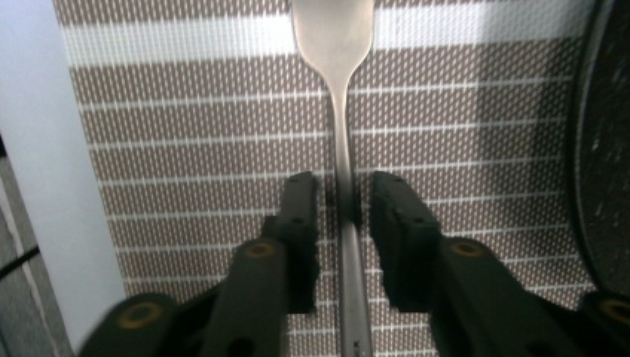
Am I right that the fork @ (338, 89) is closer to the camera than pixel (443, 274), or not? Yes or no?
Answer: no
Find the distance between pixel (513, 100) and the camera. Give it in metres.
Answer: 0.103 metres from the camera.
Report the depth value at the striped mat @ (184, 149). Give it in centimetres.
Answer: The camera is 10.7 centimetres from the striped mat @ (184, 149).
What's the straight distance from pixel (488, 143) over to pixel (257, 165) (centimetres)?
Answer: That's roughly 7.7 centimetres.
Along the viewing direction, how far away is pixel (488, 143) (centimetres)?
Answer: Somewhere near 10.7 centimetres.
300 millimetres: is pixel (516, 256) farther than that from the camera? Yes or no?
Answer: no
